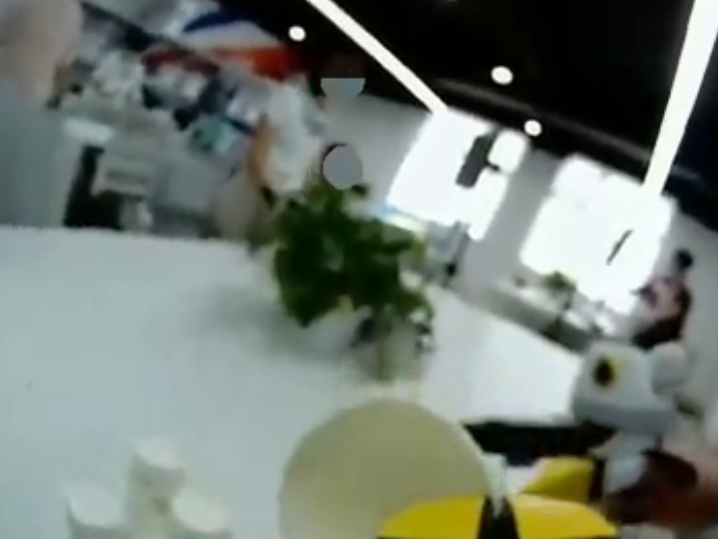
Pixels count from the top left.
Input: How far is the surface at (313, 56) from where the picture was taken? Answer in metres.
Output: Approx. 5.946 m
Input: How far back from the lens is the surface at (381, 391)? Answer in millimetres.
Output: Approx. 805 mm
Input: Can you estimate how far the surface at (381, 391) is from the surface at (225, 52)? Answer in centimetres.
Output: Approx. 540.6 cm
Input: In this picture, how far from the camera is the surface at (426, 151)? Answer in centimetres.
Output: Approx. 592.7 cm
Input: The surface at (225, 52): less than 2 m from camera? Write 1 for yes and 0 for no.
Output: 0
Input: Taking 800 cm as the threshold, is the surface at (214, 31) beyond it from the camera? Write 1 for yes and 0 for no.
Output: 0
